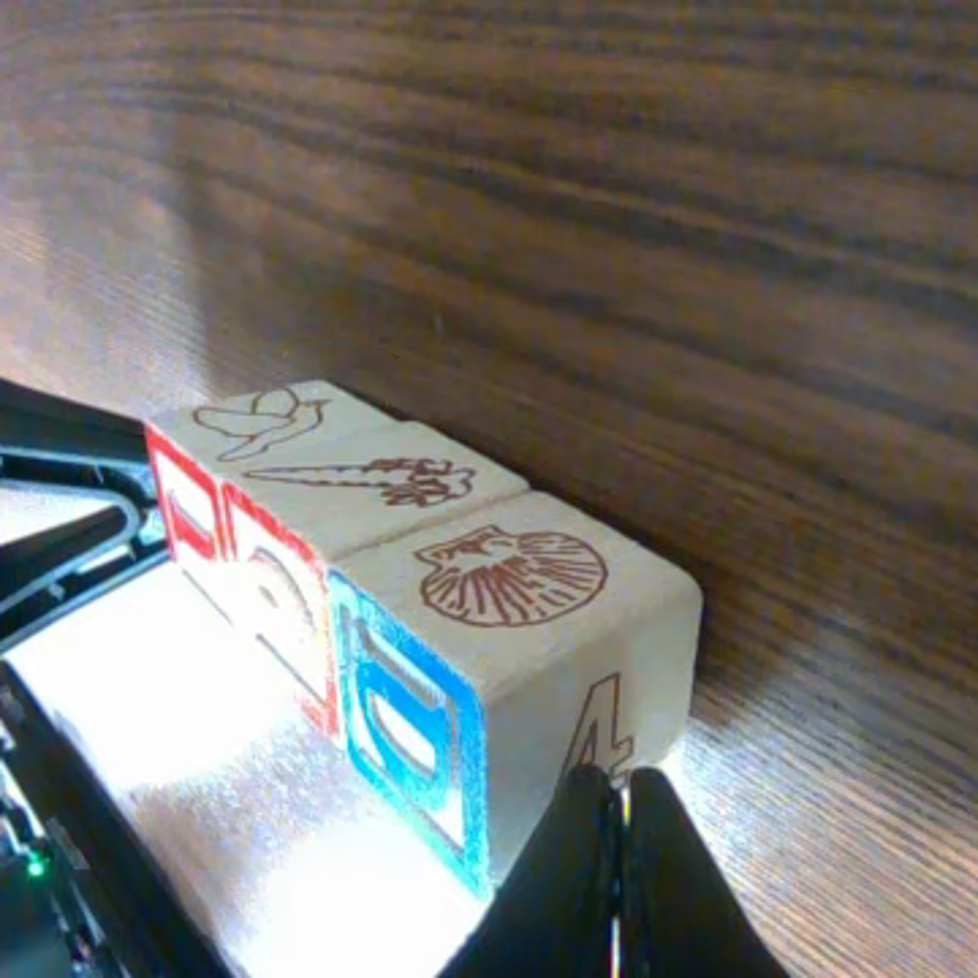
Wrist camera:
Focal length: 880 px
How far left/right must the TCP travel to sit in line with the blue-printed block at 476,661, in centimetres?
1.3 cm to the left.
